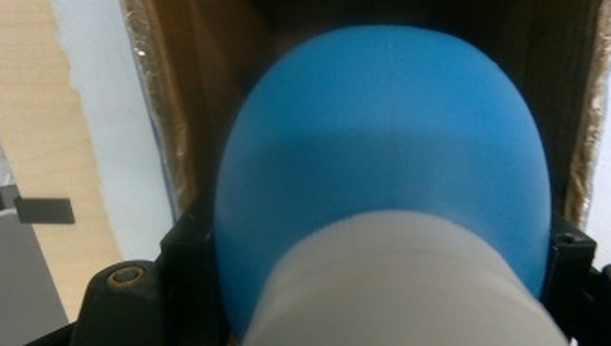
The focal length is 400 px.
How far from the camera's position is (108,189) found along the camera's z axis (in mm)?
283

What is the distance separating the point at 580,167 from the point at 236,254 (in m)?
0.08

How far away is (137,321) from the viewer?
0.07 meters

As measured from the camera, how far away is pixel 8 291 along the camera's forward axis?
1.15 m

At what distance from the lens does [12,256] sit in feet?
3.64

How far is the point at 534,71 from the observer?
0.322 feet

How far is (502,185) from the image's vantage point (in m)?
0.08

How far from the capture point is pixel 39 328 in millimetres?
1174

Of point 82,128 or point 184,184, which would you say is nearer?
point 184,184

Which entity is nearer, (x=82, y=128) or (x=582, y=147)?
(x=582, y=147)

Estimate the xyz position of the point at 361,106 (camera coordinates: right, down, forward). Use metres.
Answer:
(0.011, -0.013, 0.079)

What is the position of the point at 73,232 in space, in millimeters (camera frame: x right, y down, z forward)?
(-183, 47, 318)

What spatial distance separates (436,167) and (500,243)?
0.02 meters

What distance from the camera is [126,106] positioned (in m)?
0.26

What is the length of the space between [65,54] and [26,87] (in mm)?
47

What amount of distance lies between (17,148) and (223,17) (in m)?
0.25

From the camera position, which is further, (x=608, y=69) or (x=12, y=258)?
(x=12, y=258)

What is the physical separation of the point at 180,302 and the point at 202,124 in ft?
0.14

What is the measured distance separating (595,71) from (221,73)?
0.10m

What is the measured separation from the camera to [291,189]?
8.1cm

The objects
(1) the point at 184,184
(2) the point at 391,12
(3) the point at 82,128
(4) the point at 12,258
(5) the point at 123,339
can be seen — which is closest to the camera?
(5) the point at 123,339

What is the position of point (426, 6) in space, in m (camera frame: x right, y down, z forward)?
(0.068, -0.092, 0.223)

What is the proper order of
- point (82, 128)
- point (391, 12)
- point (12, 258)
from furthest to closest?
point (12, 258) → point (82, 128) → point (391, 12)
